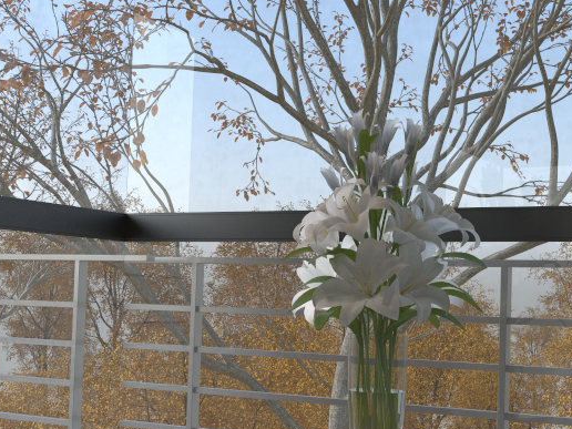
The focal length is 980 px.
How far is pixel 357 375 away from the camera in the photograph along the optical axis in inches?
88.1

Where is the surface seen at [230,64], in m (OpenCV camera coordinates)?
(-0.32, -0.87, 5.80)

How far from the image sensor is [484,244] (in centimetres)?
468

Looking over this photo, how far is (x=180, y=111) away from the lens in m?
5.92

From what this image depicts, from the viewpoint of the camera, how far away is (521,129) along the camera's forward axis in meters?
4.68

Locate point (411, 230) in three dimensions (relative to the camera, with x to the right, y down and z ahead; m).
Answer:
(0.29, 0.04, 2.22)

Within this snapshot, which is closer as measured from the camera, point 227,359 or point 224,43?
point 224,43

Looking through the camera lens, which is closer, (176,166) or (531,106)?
(531,106)

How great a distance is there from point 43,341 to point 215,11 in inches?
131

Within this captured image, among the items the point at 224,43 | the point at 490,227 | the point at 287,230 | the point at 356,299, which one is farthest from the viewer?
the point at 224,43

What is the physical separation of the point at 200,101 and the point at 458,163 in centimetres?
1082

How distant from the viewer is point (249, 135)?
67.3 ft

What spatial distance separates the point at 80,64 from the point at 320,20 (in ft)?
4.82

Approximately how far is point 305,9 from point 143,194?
8615mm

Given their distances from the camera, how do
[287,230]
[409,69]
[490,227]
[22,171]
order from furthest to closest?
[22,171] > [409,69] > [287,230] > [490,227]

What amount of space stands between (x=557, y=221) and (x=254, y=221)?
943 mm

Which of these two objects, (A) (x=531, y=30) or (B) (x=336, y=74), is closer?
(B) (x=336, y=74)

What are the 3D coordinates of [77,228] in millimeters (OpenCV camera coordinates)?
(-647, 46, 3099)

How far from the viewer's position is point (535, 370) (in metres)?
6.00

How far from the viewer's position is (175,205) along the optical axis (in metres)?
5.84

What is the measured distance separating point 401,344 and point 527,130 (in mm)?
2672

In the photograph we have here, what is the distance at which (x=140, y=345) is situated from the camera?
8139mm

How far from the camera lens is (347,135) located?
7.55ft
